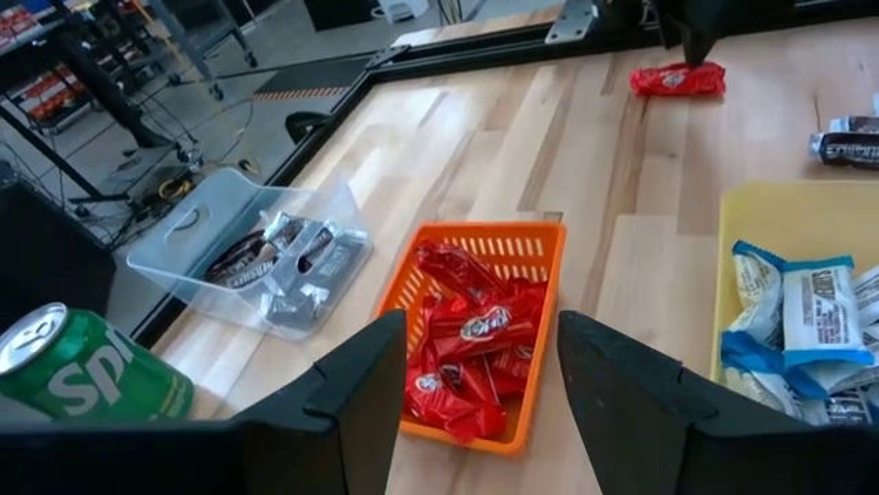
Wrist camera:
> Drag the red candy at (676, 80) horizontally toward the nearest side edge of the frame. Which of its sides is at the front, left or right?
right
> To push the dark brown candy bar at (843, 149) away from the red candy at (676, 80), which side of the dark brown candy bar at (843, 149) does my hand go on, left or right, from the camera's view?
left
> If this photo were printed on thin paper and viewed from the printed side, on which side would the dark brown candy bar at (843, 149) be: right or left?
right
